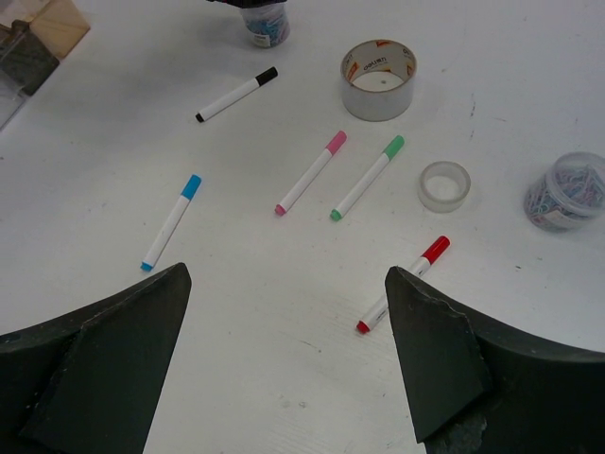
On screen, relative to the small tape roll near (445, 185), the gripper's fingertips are lower.
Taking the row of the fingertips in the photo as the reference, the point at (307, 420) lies below it.
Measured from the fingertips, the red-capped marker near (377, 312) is 21 cm away.
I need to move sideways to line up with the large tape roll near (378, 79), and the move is 10 cm right.
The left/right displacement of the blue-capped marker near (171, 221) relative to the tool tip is 14 cm left.
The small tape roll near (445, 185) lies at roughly 39 cm from the camera.
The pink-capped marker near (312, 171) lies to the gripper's right.
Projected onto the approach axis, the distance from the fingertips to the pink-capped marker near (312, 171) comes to 23 cm.
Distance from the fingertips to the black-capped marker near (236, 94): 39 cm.
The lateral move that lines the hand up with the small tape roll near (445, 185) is 16 cm right.
